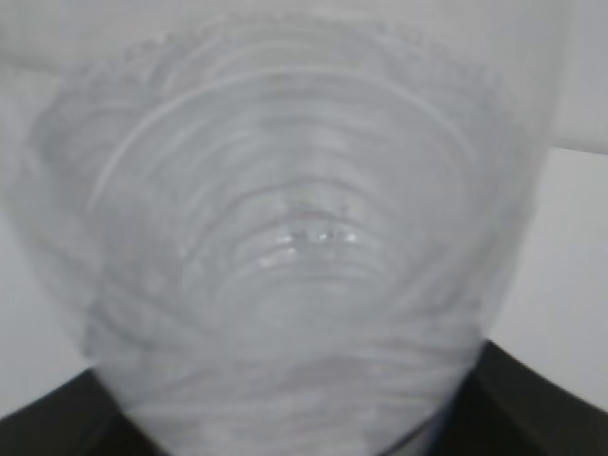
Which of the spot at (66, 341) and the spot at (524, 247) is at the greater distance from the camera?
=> spot at (524, 247)
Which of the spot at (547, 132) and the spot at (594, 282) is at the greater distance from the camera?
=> spot at (547, 132)
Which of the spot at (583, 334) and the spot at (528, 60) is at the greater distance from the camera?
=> spot at (528, 60)
